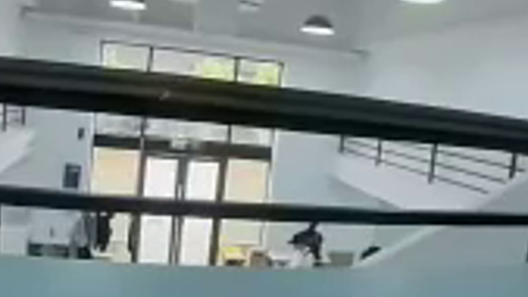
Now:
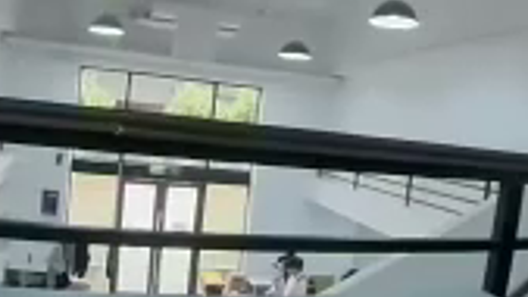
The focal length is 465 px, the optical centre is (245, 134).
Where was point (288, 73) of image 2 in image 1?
[311, 48]
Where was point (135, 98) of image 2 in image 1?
[158, 72]
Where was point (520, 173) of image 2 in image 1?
out of view
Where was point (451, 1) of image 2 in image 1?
out of view
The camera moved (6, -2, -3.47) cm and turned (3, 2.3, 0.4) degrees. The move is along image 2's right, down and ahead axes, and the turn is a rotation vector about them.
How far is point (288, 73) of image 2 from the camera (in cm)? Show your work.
Match in image 1: (311, 48)
Lens distortion: small
Without the rotation = (311, 48) rotated by (-3, -2.3, -0.4) degrees = (291, 73)
Shift in x = 291 - 288 = 3 px, too small to triangulate
Depth by eye ≈ 665.1 cm
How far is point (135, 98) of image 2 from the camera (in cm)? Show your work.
Match in image 1: (158, 72)
Lens distortion: small
Without the rotation = (158, 72) rotated by (-3, -2.3, -0.4) degrees = (139, 97)
Shift in x = 139 - 135 = 4 px, too small to triangulate
Depth by eye ≈ 626.7 cm
